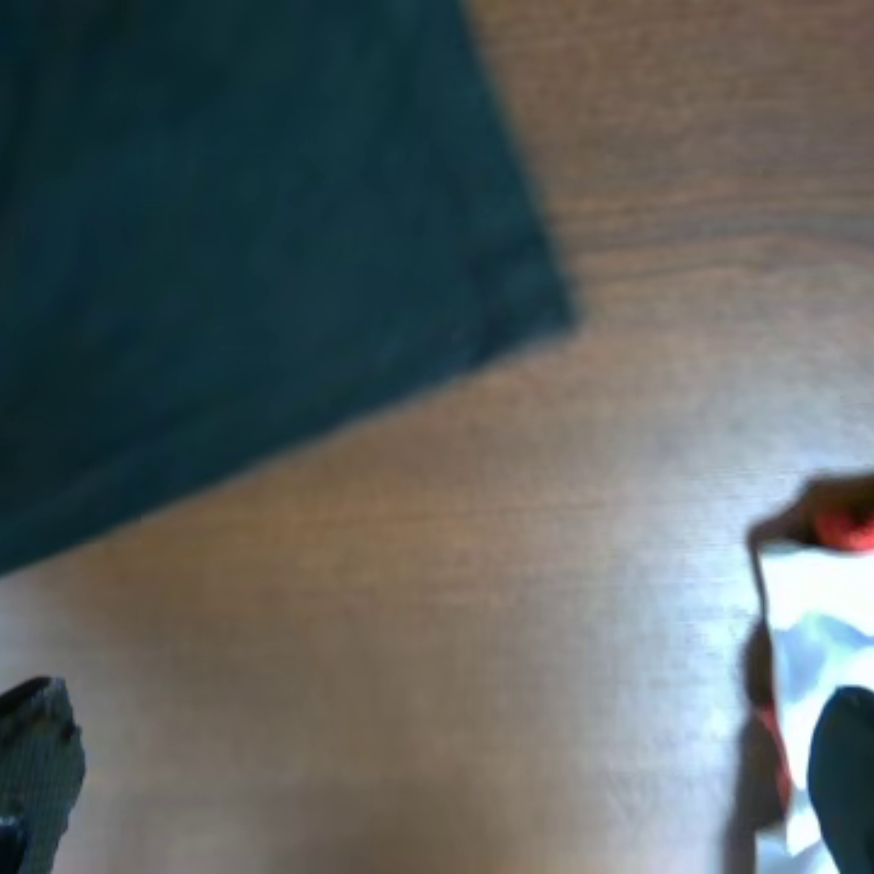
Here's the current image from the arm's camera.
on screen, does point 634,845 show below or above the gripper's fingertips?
below
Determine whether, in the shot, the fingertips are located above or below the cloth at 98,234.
below
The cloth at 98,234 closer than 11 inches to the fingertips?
yes
